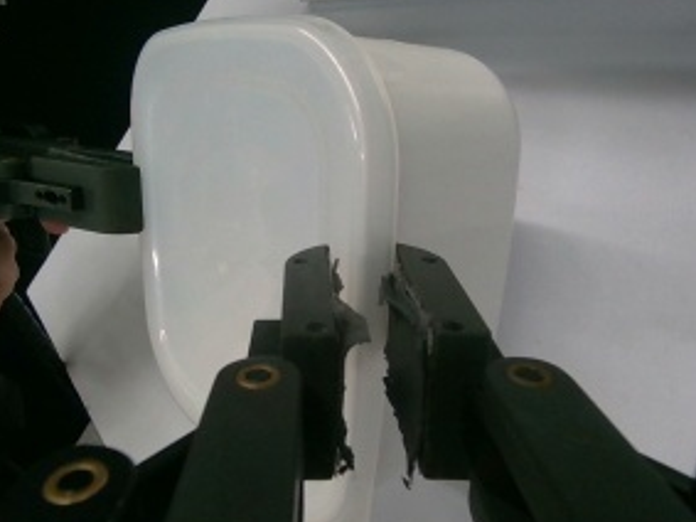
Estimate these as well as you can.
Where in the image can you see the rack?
The camera can't see the rack from here.
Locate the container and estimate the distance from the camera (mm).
<266, 151>, 126 millimeters
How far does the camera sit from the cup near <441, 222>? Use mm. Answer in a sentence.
I can't see the cup here.
